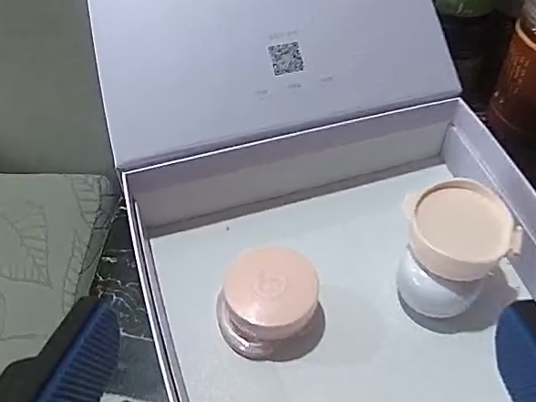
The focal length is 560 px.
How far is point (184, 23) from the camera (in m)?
0.334
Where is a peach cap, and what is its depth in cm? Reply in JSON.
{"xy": [461, 226], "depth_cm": 29.4}
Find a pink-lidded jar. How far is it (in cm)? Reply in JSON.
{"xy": [269, 293], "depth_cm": 28.8}
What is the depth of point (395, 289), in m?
0.330
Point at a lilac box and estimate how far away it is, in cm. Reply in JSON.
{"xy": [279, 83], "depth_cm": 33.9}
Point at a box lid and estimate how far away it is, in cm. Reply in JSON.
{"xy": [259, 0], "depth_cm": 34.8}
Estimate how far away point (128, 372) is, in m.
0.286
